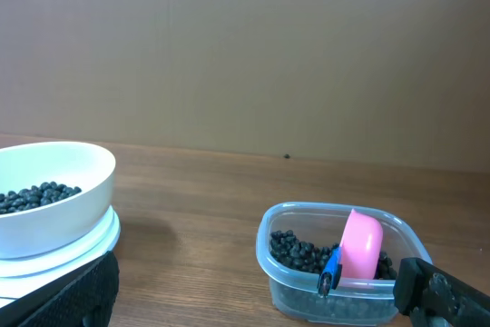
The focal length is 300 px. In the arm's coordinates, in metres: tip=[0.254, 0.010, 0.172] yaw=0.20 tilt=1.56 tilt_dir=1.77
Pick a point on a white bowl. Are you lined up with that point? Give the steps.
White bowl: at (25, 232)
Where the gripper would land, going straight down: below the picture
Gap right in the picture ≈ -0.202 m
Gap up in the picture ≈ 0.132 m
Picture right, in the arm's axes = (cos(yaw), sin(yaw)) = (cos(0.20), sin(0.20)) = (0.980, 0.199)
Picture up, in the arm's axes = (-sin(yaw), cos(yaw)) = (-0.199, 0.980)
Move = gap right · picture right + gap up · picture up = -0.202 · (0.980, 0.199) + 0.132 · (-0.199, 0.980) = (-0.224, 0.089) m
New position = tip + move = (0.254, 0.010) + (-0.224, 0.089) = (0.030, 0.099) m
Distance to move = √((-0.224)² + 0.089²) = 0.241 m
Lined up (within 0.02 m)? 0.241 ≥ 0.02, so no
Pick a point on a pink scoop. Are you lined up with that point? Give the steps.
Pink scoop: at (360, 244)
Where the gripper would land, going straight down: below the picture
Gap right in the picture ≈ 0.098 m
Gap up in the picture ≈ 0.145 m
Picture right, in the arm's axes = (cos(yaw), sin(yaw)) = (cos(0.20), sin(0.20)) = (0.980, 0.199)
Picture up, in the arm's axes = (-sin(yaw), cos(yaw)) = (-0.199, 0.980)
Move = gap right · picture right + gap up · picture up = 0.098 · (0.980, 0.199) + 0.145 · (-0.199, 0.980) = (0.067, 0.162) m
New position = tip + move = (0.254, 0.010) + (0.067, 0.162) = (0.321, 0.172) m
Distance to move = √(0.067² + 0.162²) = 0.175 m
Lined up (within 0.02 m)? 0.175 ≥ 0.02, so no
